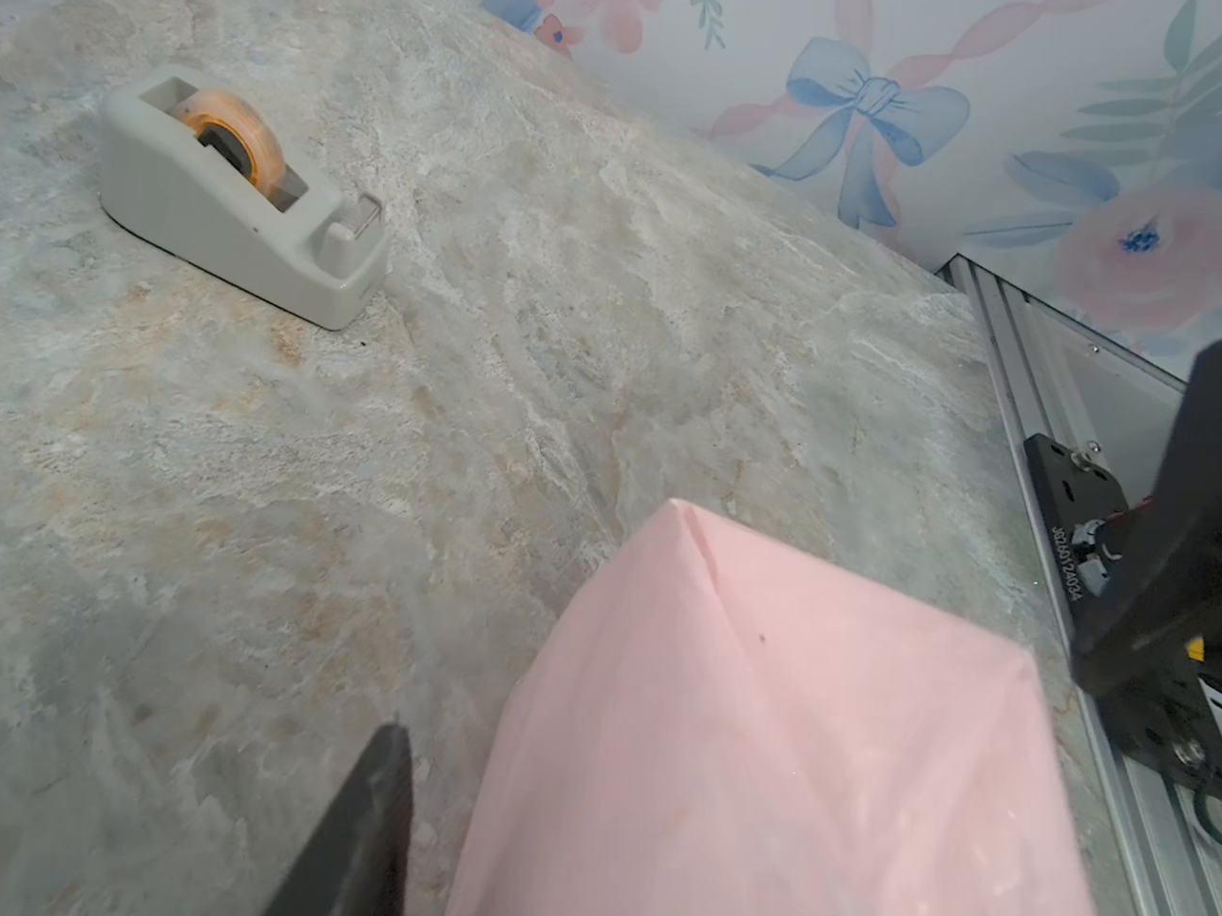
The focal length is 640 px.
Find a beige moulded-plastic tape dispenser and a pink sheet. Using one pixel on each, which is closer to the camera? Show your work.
Beige moulded-plastic tape dispenser: at (210, 186), depth: about 25.6 cm
Pink sheet: at (882, 760), depth: about 10.3 cm
Comparison: 10.3 < 25.6
Closer to the camera: pink sheet
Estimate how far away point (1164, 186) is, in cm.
51.2
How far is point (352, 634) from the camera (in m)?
0.220
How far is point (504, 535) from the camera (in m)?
0.262
